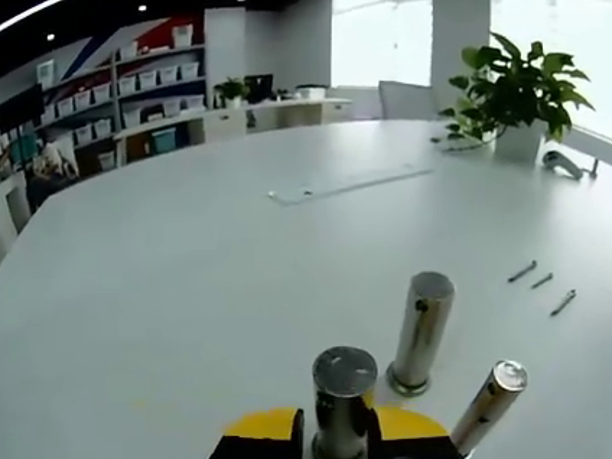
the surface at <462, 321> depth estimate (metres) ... 0.178
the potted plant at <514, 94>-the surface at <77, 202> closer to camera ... surface at <77, 202>
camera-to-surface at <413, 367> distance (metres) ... 0.127
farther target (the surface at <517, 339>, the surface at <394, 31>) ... surface at <394, 31>
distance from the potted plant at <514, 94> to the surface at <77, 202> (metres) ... 1.037
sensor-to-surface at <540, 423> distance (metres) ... 0.099
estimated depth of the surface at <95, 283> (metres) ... 0.237
